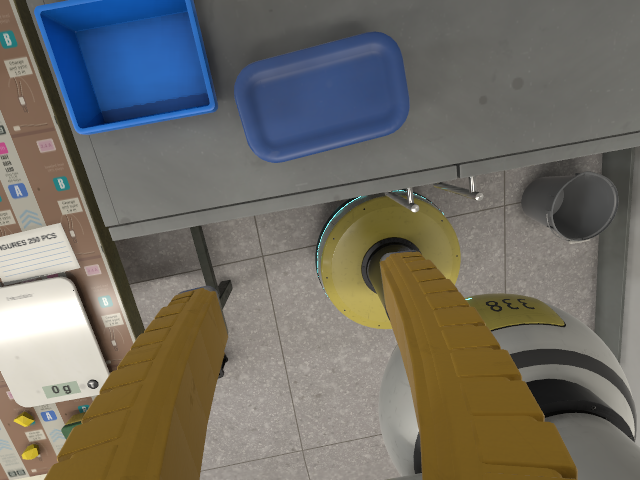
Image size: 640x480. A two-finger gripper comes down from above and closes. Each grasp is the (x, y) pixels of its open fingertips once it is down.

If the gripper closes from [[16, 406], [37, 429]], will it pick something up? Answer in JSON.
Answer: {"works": true}

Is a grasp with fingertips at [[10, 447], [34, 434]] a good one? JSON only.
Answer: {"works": false, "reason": "misses"}

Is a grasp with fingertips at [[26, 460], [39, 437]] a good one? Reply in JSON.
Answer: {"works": true}

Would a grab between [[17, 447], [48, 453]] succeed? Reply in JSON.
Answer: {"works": true}

